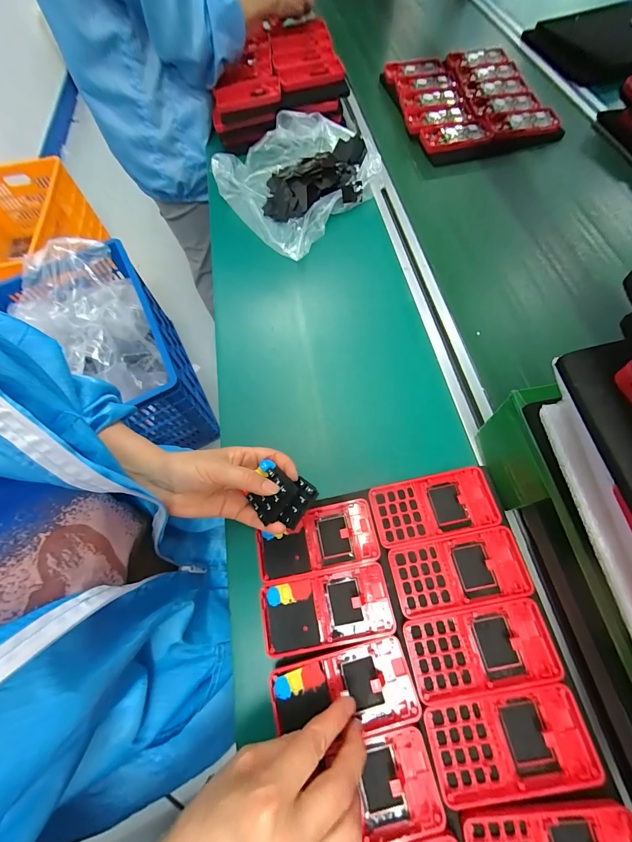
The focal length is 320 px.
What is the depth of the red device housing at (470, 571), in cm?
31.0
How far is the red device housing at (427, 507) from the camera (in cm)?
33.6
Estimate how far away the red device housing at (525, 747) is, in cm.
25.8
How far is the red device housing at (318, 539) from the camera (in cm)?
33.3
